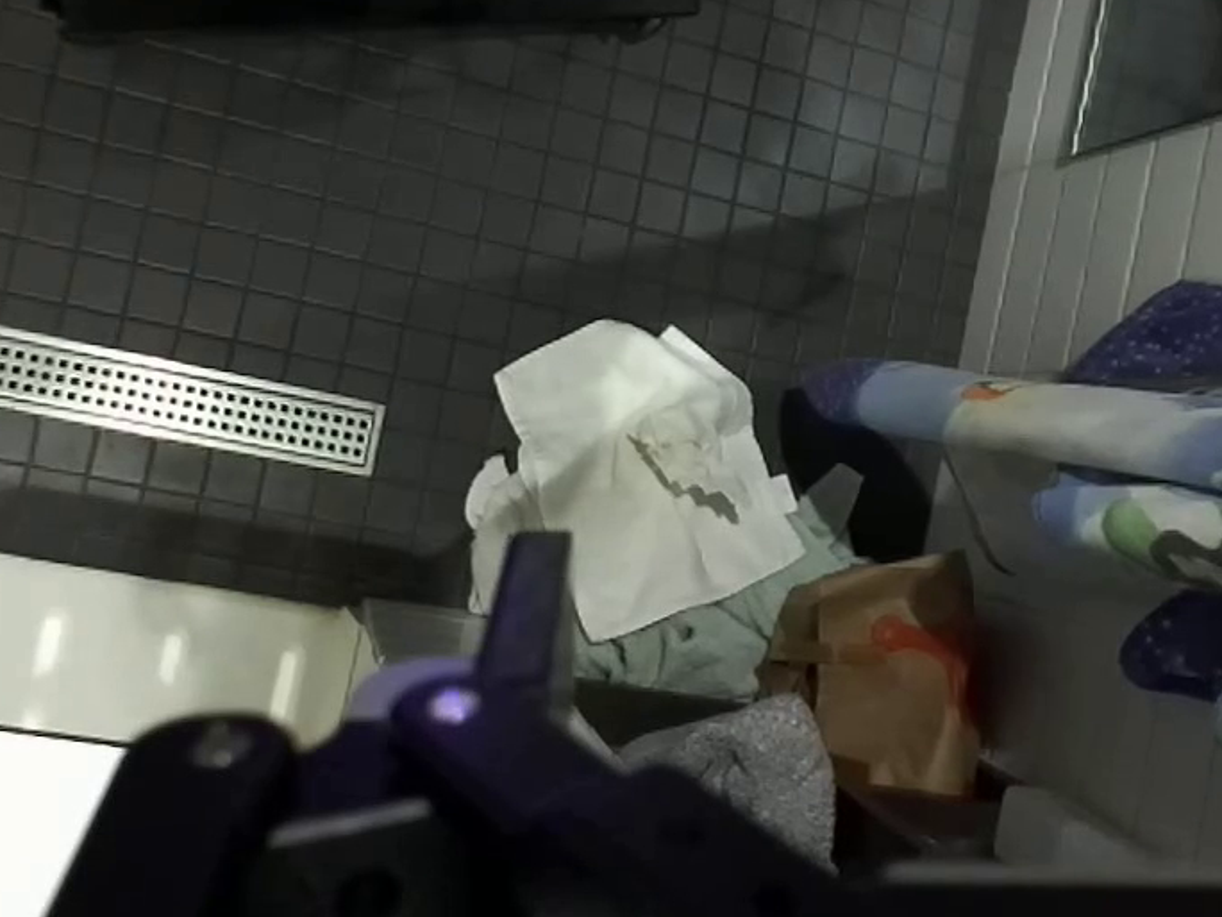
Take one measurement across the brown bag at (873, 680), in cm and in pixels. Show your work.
True span ≈ 20.1 cm
Opposite edges: (764, 686), (972, 676)
Span in the image = √((972 − 764)² + (686 − 676)²) = 208 px
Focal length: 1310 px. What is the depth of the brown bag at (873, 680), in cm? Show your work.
Distance = focal length × true span / span in the image = 1310 × 20.1 / 208 = 126.6 cm
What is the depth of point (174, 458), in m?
1.183
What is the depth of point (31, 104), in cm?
113.7
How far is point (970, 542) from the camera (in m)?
1.313
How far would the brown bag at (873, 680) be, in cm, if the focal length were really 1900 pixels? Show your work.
Distance = focal length × true span / span in the image = 1900 × 20.1 / 208 = 183.6 cm
